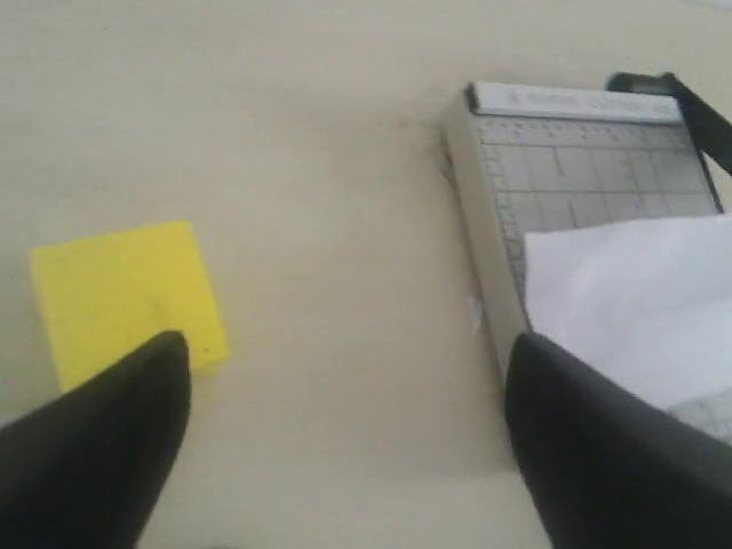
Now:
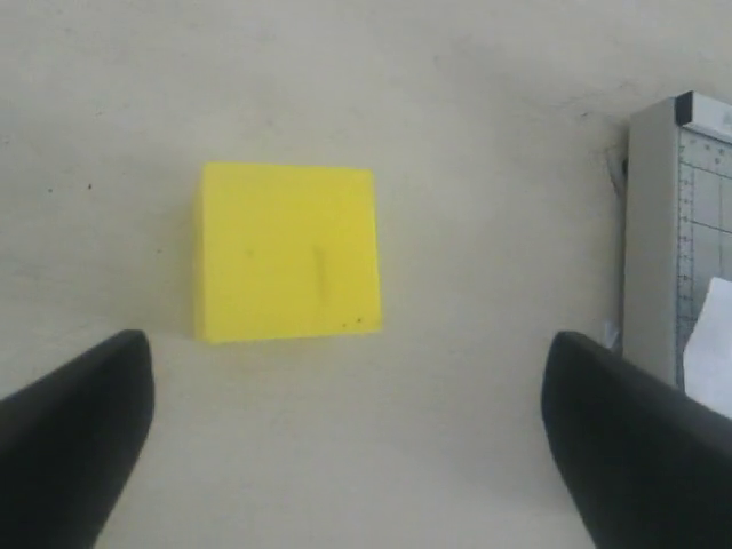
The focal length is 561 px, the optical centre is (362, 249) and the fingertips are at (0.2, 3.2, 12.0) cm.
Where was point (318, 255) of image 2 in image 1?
[154, 302]
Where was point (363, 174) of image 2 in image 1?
[182, 223]
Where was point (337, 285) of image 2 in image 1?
[179, 324]
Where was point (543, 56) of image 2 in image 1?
[352, 84]
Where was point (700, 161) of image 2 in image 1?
[501, 138]
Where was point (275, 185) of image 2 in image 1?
[100, 253]
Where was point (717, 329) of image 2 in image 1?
[548, 277]
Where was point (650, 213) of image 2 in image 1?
[473, 193]
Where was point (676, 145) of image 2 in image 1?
[475, 130]
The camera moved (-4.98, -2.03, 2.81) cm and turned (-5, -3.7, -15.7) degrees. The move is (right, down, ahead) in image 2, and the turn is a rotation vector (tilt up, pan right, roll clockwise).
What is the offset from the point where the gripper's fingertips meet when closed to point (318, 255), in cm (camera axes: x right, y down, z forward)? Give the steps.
In image 1: (154, 302)
Lens distortion: small
Corrected for the turn = (154, 302) rotated by (5, 3.7, 15.7) degrees = (194, 201)
Disparity in x = 194 − 318 = -124 px
Pixels from centre = 194 − 362 = -168 px
Depth = (focal length × move right − pixels from centre × move ahead) / disparity = (561 × (-4.98) − (-168) × 2.81) / (-124) = (-2793.78 − (-472.08)) / (-124) = -2321.7 / (-124) = 18.7 cm
Right of the camera = (x − centre x) × depth / focal length = (318 − 362) × 18.7 / 561 = -1.5 cm
Down from the camera = (y − centre y) × depth / focal length = (255 − 249) × 18.7 / 561 = 0.2 cm
From the fingertips = (right, down, depth) − fingertips = (-1.5, 0.2, 18.7) − (0.2, 3.2, 12.0) = (-1.7, -3.0, 6.7) cm
Between the fingers? no
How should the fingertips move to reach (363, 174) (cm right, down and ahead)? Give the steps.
In image 1: (182, 223)
Lens distortion: small
Corrected for the turn = (182, 223) rotated by (5, 3.7, 15.7) degrees = (239, 132)
Disparity in x = 239 − 363 = -124 px
Pixels from centre = 239 − 362 = -123 px
Depth = (focal length × move right − pixels from centre × move ahead) / disparity = (561 × (-4.98) − (-123) × 2.81) / (-124) = (-2793.78 − (-345.63)) / (-124) = -2448.15 / (-124) = 19.7 cm
Right of the camera = (x − centre x) × depth / focal length = (363 − 362) × 19.7 / 561 = 0.0 cm
Down from the camera = (y − centre y) × depth / focal length = (174 − 249) × 19.7 / 561 = -2.6 cm
From the fingertips = (right, down, depth) − fingertips = (0.0, -2.6, 19.7) − (0.2, 3.2, 12.0) = (-0.2, -5.8, 7.7) cm
Between the fingers? no
